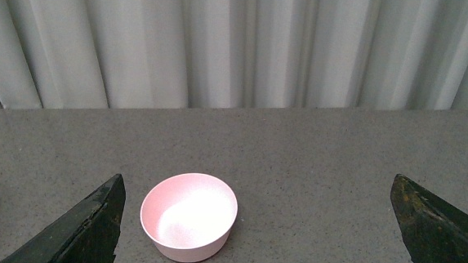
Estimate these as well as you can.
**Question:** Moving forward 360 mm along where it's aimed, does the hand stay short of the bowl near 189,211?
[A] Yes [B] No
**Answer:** B

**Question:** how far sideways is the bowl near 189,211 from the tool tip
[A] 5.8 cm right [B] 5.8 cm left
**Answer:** B

